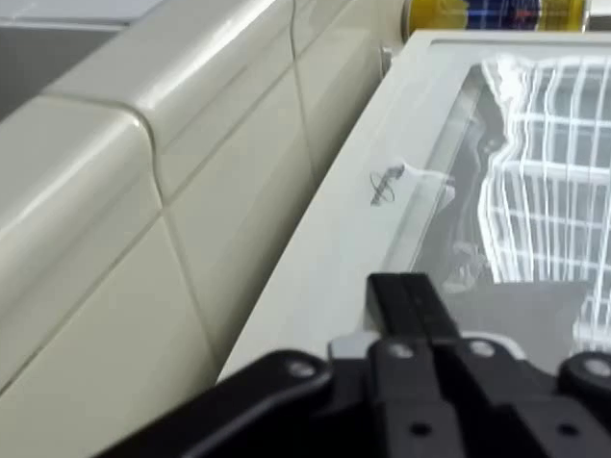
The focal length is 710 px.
How far off is the surface at column 470, row 163 from the door sideways located at column 339, row 278? [centimetres] Format: JSON
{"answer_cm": 16.0}
The door sideways located at column 339, row 278 is how far from the camera? [centimetres] Format: JSON
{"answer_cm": 42.3}
Is the surface at column 147, row 219 nearer the camera than the surface at column 470, row 163 is? Format: JSON
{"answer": true}
the surface at column 237, row 251 further than 24 cm from cam
Format: JSON
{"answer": true}
i need the depth for the surface at column 286, row 102
[centimetres] Format: JSON
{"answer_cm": 42.9}
what is distance between the surface at column 5, row 214 and the surface at column 286, row 102
[centimetres] Format: JSON
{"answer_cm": 21.9}
Which is further off, the surface at column 11, row 130 or the surface at column 185, row 415? Format: JSON
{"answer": "surface at column 11, row 130"}
Estimate depth: the surface at column 5, row 214. [centimetres] Format: JSON
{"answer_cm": 24.4}
